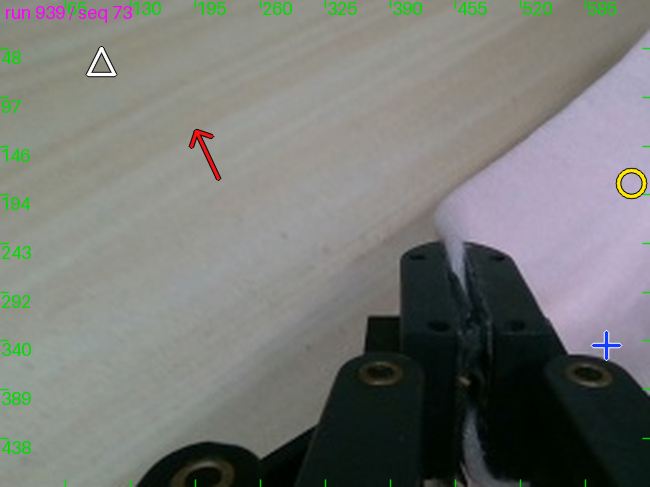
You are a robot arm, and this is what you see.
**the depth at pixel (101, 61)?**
Relative to the camera, pixel (101, 61) sits at a depth of 18.8 cm.

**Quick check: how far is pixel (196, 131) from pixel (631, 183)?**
The real-world distance between pixel (196, 131) and pixel (631, 183) is approximately 12.6 cm.

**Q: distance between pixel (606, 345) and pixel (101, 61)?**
The distance separating pixel (606, 345) and pixel (101, 61) is roughly 17.2 cm.

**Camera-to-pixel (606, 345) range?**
The depth of pixel (606, 345) is 10.1 cm.

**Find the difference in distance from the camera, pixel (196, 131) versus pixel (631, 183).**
Relative to the camera, pixel (196, 131) is deeper than pixel (631, 183) by 5.6 cm.

